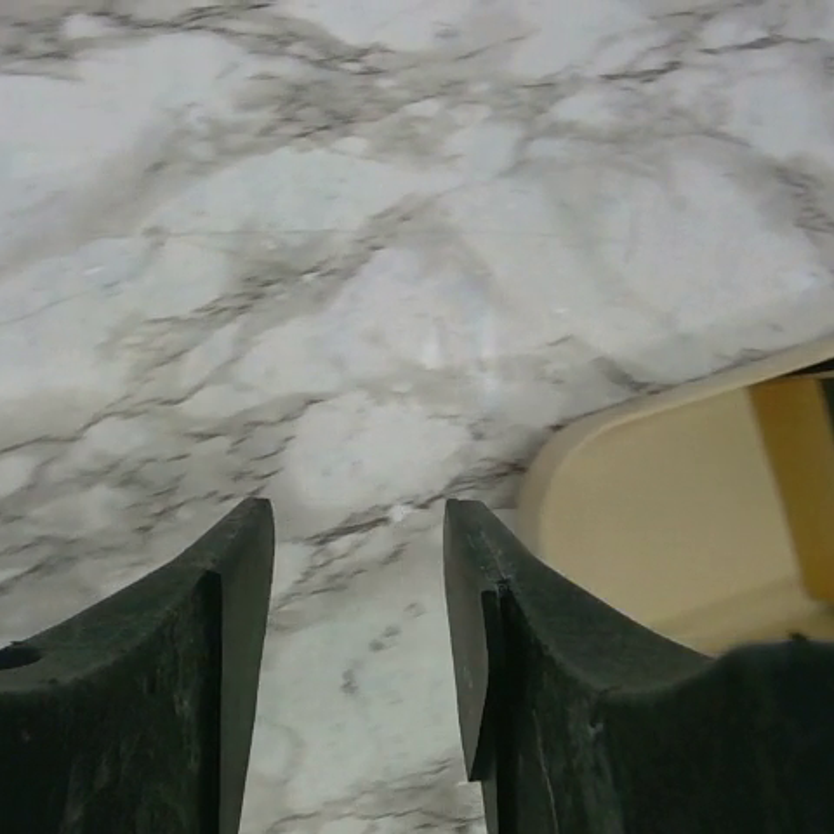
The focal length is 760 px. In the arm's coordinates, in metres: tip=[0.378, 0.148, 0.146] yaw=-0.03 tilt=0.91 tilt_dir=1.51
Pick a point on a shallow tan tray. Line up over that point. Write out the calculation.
Shallow tan tray: pixel (647, 504)
Where the gripper would land: (357, 482)
Offset right in the picture ≈ 0.109 m
Offset up in the picture ≈ -0.009 m
Picture right, in the arm's axes = (cos(yaw), sin(yaw)) = (cos(-0.03), sin(-0.03)) = (1.000, -0.030)
Picture up, in the arm's axes = (-sin(yaw), cos(yaw)) = (0.030, 1.000)
Move = offset right * picture right + offset up * picture up = 0.109 * (1.000, -0.030) + (-0.009) * (0.030, 1.000) = (0.109, -0.012) m
Target = tip + move = (0.378, 0.148) + (0.109, -0.012) = (0.487, 0.136) m
Length of the move = sqrt(0.109^2 + (-0.012)^2) = 0.110 m
Lined up to begin with (within 0.02 m)? 0.110 >= 0.02, so no
